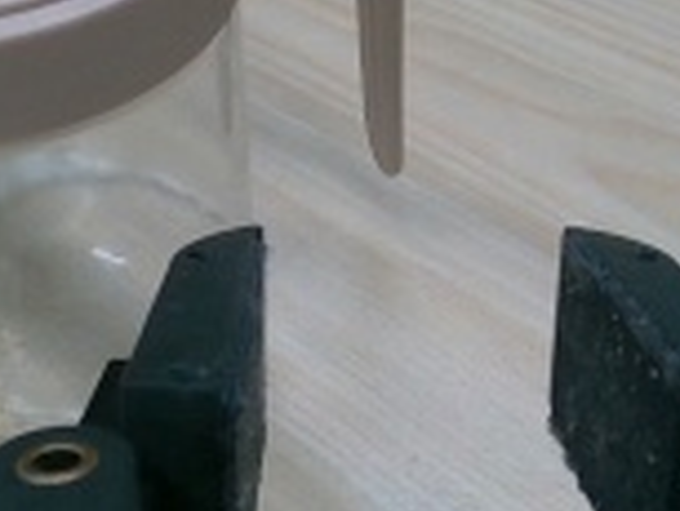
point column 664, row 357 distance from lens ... 8 centimeters
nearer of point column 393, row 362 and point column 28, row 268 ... point column 28, row 268
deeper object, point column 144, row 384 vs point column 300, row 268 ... point column 300, row 268
